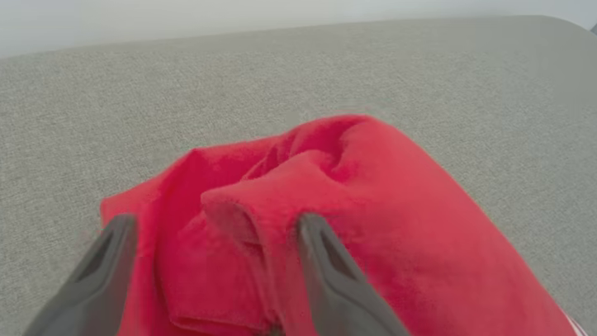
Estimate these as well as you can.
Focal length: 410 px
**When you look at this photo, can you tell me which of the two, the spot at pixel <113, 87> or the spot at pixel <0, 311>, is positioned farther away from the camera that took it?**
Looks like the spot at pixel <113, 87>.

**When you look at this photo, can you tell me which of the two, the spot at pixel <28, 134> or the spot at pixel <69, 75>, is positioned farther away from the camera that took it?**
Looks like the spot at pixel <69, 75>.

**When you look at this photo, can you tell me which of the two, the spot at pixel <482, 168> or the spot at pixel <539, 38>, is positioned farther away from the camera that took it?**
Looks like the spot at pixel <539, 38>.

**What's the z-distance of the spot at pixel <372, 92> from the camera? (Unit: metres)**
0.343 m from the camera.

